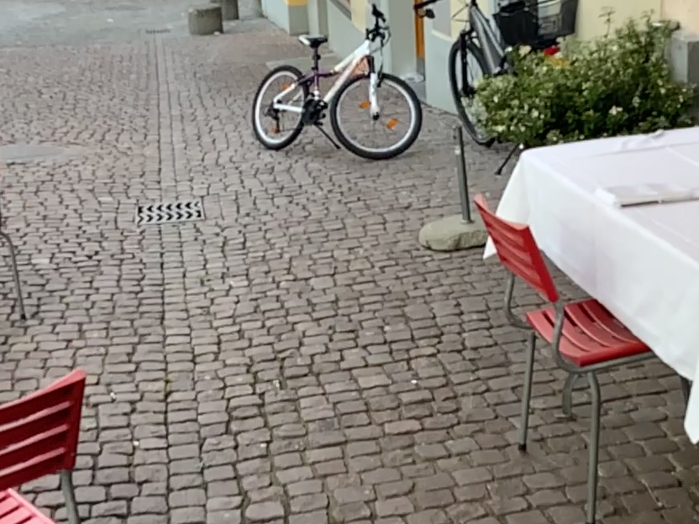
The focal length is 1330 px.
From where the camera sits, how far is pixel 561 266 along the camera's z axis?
12.2 ft

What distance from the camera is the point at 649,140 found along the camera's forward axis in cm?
397

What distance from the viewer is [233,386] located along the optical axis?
4.53m

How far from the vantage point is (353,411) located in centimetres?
421

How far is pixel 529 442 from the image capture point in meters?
3.82
